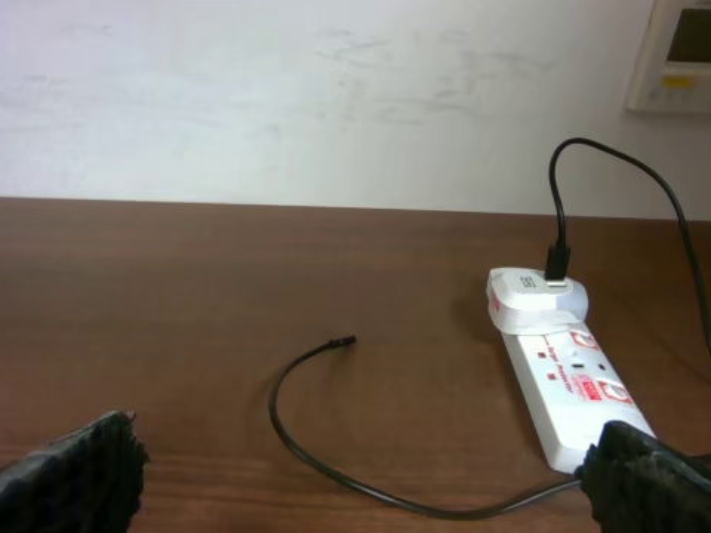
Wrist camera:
<question>depth of the point at (397, 259)</question>
<answer>51.1 cm.</answer>
<question>Compare the depth of the point at (556, 438) and the point at (384, 165); which is closer to the camera?</question>
<answer>The point at (556, 438).</answer>
<question>Please identify which of the point at (482, 277) and the point at (479, 413) is nearest the camera.</question>
<answer>The point at (479, 413).</answer>
<question>Estimate how far from the lens the point at (508, 314) is.</question>
<answer>35.8 cm.</answer>
<question>Is it more than 110 cm from the camera to the point at (363, 30)? Write 1 for yes and 0 for no.</question>
<answer>0</answer>
